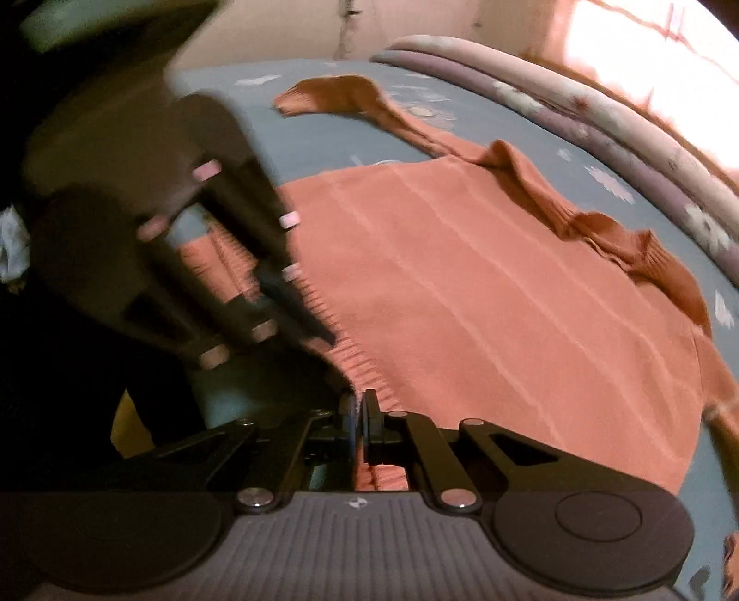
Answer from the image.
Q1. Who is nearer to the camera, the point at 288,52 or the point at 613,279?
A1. the point at 613,279

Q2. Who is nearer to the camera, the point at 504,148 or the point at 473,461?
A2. the point at 473,461

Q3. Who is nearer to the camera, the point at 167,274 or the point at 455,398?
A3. the point at 167,274

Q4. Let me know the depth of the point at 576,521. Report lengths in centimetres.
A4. 4.2cm

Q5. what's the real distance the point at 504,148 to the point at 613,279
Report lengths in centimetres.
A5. 22.1cm

